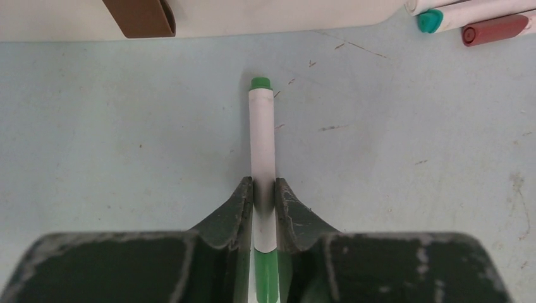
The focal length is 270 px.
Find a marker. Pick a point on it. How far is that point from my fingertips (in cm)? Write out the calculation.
Where the fingertips would meet: at (266, 184), depth ≈ 14.9 cm
Marker: at (505, 28), depth ≈ 15.3 cm
Forward = object depth − fingertip depth = 15.3 − 14.9 = 0.4 cm
Right of the fingertips ≈ 13.6 cm
Down from the fingertips ≈ -8.9 cm
Distance = √(forward² + right² + down²) = √(0.4² + 13.6² + (-8.9)²) = 16.3 cm
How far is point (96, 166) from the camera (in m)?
0.15
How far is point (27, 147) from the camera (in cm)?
14.3
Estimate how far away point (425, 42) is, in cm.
15.9
